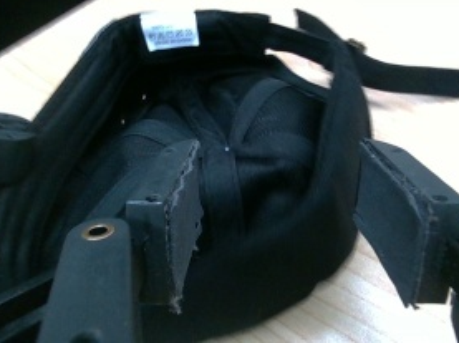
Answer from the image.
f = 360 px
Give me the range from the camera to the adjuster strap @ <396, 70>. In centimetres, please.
Estimated at 21.2 centimetres.
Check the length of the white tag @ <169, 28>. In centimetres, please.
3.0 centimetres or so.
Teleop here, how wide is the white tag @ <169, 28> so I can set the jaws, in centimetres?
I'd say 2.0 centimetres.
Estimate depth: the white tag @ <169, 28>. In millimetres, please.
It's roughly 201 millimetres from the lens.
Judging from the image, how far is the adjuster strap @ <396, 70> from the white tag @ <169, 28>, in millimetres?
About 134 millimetres apart.
